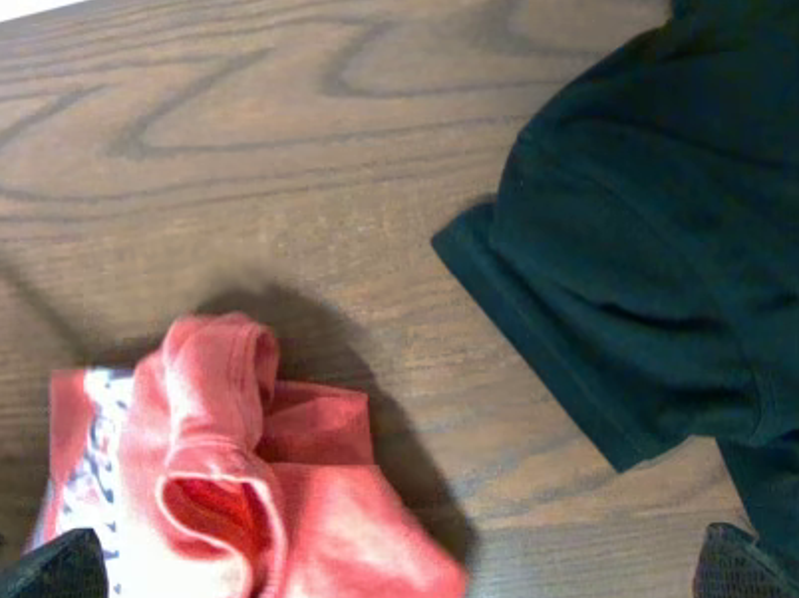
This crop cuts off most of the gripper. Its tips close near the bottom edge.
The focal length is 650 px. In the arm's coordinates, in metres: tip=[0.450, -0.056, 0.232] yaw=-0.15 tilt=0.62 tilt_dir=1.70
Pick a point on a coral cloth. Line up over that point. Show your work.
Coral cloth: at (289, 587)
Spot straight below the gripper: (488, 488)
Error right in the picture ≈ -0.086 m
Error up in the picture ≈ -0.043 m
Picture right, in the arm's axes = (cos(yaw), sin(yaw)) = (cos(-0.15), sin(-0.15)) = (0.989, -0.149)
Picture up, in the arm's axes = (-sin(yaw), cos(yaw)) = (0.149, 0.989)
Move = error right · picture right + error up · picture up = -0.086 · (0.989, -0.149) + (-0.043) · (0.149, 0.989) = (-0.091, -0.030) m
Target = tip + move = (0.450, -0.056) + (-0.091, -0.030) = (0.359, -0.086) m
Length of the move = √((-0.091)² + (-0.030)²) = 0.096 m
Lined up already (within 0.02 m)? 0.096 ≥ 0.02, so no
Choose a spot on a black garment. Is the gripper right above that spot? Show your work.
Black garment: at (744, 259)
Spot straight below the gripper: (488, 488)
Error right in the picture ≈ 0.124 m
Error up in the picture ≈ 0.108 m
Picture right, in the arm's axes = (cos(yaw), sin(yaw)) = (cos(-0.15), sin(-0.15)) = (0.989, -0.149)
Picture up, in the arm's axes = (-sin(yaw), cos(yaw)) = (0.149, 0.989)
Move = error right · picture right + error up · picture up = 0.124 · (0.989, -0.149) + 0.108 · (0.149, 0.989) = (0.139, 0.088) m
Target = tip + move = (0.450, -0.056) + (0.139, 0.088) = (0.589, 0.032) m
Length of the move = √(0.139² + 0.088²) = 0.165 m
Lined up (within 0.02 m)? 0.165 ≥ 0.02, so no
